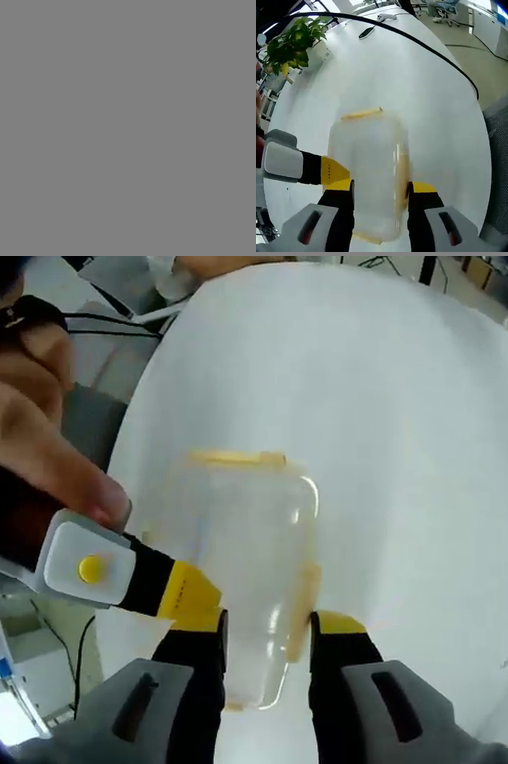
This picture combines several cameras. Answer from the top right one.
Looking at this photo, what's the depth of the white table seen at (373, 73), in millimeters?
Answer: 273 millimeters
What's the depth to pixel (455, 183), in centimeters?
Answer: 13.5 centimeters
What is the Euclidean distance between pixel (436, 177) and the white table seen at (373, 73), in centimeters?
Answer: 27.6 centimeters
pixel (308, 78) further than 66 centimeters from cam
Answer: No
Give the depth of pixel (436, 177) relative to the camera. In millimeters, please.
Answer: 152 millimeters
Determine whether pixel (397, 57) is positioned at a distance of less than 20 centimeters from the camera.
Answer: No
